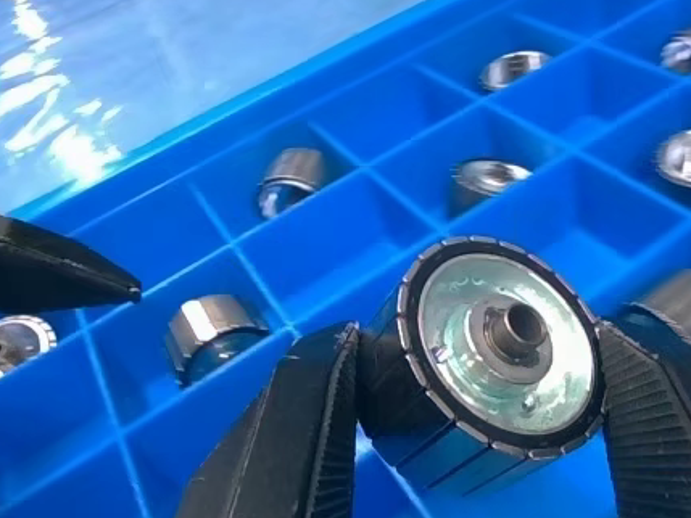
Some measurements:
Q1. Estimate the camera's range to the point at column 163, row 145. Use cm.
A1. 24.1

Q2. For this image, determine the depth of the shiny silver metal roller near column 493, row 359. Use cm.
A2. 8.7

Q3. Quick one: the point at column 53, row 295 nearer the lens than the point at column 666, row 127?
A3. yep

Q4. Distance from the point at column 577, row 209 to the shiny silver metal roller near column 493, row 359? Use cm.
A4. 15.1

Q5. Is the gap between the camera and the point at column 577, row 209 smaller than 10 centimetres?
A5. nope

